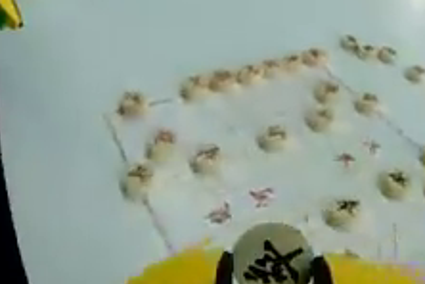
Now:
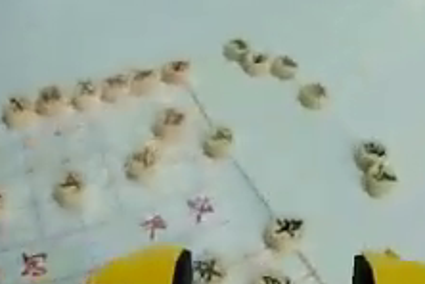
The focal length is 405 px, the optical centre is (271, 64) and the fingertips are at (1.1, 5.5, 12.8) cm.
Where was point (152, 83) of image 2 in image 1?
[297, 65]
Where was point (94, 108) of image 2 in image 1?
[258, 84]
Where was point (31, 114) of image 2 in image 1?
[206, 90]
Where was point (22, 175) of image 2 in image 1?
[224, 133]
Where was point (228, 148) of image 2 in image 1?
[376, 106]
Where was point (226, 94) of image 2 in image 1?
[355, 73]
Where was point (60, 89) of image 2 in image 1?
[229, 70]
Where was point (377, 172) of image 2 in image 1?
out of view
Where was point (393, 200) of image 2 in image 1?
out of view
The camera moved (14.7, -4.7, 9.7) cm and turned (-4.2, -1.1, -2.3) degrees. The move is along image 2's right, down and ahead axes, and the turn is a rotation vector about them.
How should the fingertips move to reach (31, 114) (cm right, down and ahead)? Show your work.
Same point in image 1: (206, 90)
Lens distortion: too large to triangulate
Depth by eye ≈ 29.3 cm
Right of the camera ≈ -20.0 cm
Down from the camera ≈ 4.2 cm
Offset = (right, down, depth) - fingertips = (-20.0, 4.2, 29.3) - (1.1, 5.5, 12.8) = (-21.1, -1.3, 16.5) cm
Between the fingers? no
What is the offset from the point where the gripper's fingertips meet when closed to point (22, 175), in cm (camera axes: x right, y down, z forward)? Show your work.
Same point in image 1: (224, 133)
Lens distortion: too large to triangulate
Depth by eye ≈ 25.0 cm
Right of the camera ≈ -18.4 cm
Down from the camera ≈ 8.2 cm
Offset = (right, down, depth) - fingertips = (-18.4, 8.2, 25.0) - (1.1, 5.5, 12.8) = (-19.5, 2.7, 12.2) cm
Between the fingers? no
